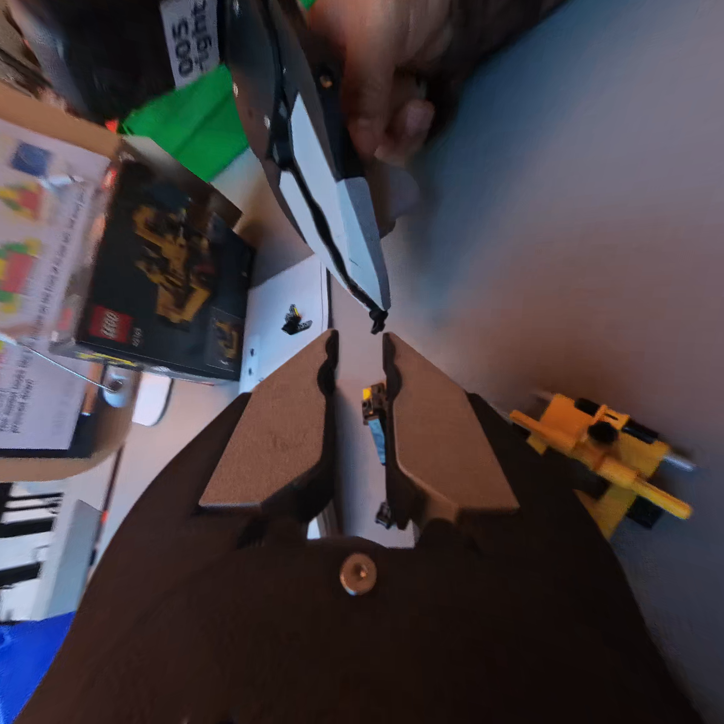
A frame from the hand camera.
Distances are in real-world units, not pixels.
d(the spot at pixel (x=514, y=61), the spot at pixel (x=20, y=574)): 226.7 cm
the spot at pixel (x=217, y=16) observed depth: 14.6 cm
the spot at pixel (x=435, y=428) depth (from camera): 8.2 cm
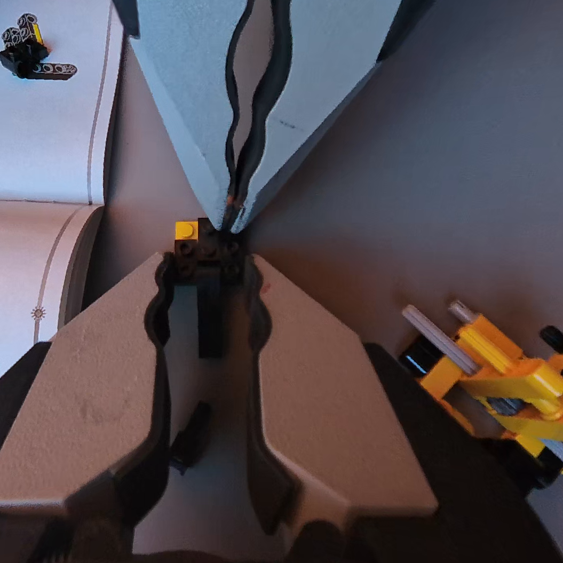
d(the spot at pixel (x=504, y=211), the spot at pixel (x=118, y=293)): 14.1 cm
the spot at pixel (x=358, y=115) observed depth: 17.4 cm
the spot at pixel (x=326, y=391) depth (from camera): 8.4 cm
